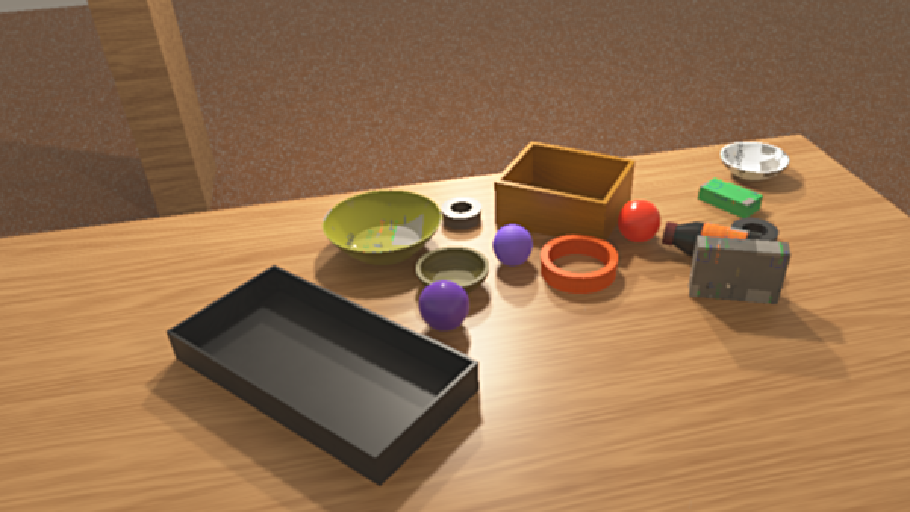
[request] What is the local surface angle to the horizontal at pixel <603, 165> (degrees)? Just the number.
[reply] 89
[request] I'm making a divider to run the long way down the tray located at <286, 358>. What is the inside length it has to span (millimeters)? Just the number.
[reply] 298
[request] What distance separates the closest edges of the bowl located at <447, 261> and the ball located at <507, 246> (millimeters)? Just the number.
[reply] 17
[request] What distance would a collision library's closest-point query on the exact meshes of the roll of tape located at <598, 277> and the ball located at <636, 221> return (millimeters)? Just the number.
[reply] 36
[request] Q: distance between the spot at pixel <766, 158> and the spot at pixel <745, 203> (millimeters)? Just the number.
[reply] 166
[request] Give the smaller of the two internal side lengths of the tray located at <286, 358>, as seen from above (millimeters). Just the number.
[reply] 146
